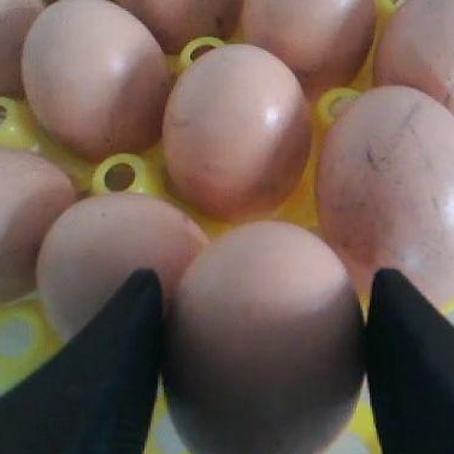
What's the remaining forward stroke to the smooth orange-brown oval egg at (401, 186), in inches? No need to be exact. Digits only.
1
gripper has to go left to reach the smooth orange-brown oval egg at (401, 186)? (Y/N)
N
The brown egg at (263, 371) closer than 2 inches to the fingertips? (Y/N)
Y
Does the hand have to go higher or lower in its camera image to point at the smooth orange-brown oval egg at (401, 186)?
up
